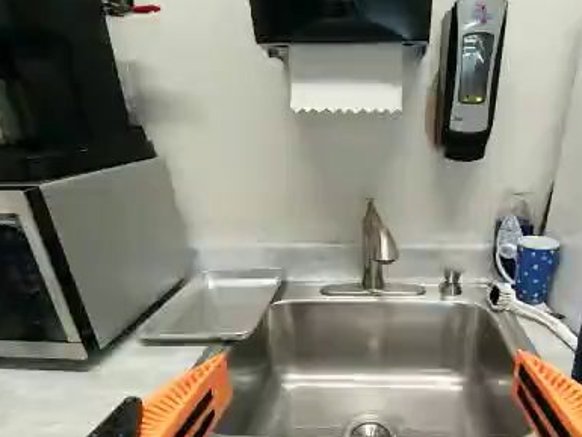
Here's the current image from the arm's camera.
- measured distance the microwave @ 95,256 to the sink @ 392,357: 65 cm
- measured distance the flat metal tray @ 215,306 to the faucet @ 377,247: 42 cm
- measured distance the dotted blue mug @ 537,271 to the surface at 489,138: 31 cm
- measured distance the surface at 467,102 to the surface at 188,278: 79 cm
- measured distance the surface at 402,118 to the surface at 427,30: 24 cm
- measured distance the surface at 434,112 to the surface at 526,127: 22 cm
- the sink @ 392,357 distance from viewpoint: 82 cm
